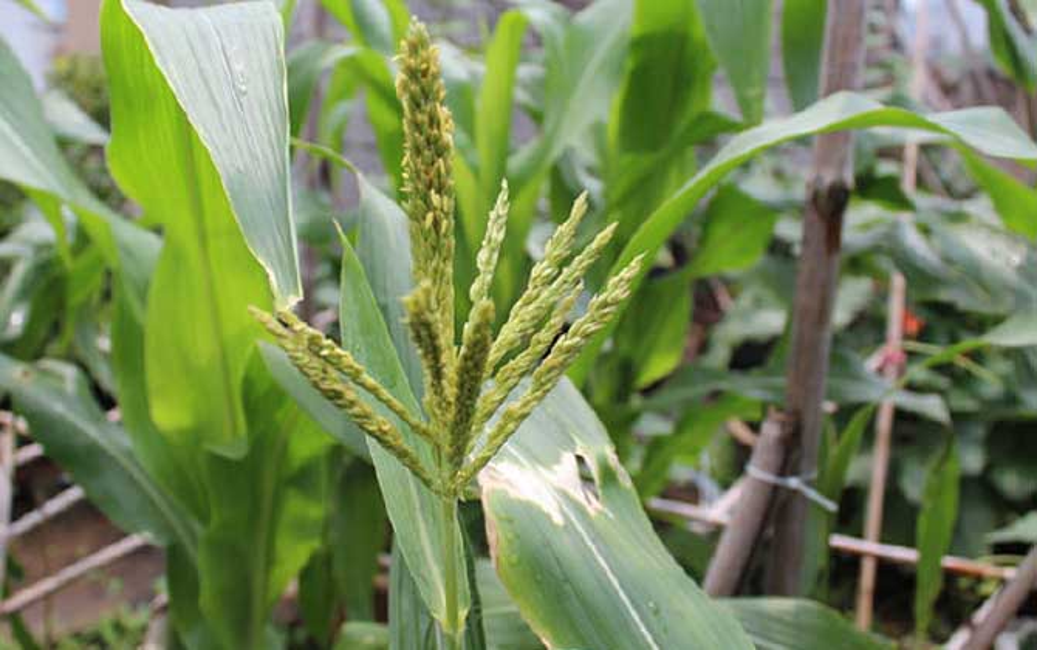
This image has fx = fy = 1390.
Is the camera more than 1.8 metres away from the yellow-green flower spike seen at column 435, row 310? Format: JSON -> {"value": false}
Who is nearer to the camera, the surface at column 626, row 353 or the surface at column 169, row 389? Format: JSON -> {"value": "surface at column 169, row 389"}
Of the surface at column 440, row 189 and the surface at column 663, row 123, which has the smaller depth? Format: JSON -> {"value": "surface at column 440, row 189"}
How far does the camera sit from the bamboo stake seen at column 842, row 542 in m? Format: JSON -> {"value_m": 1.77}
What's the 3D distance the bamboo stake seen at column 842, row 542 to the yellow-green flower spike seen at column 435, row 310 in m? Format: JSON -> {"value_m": 1.10}
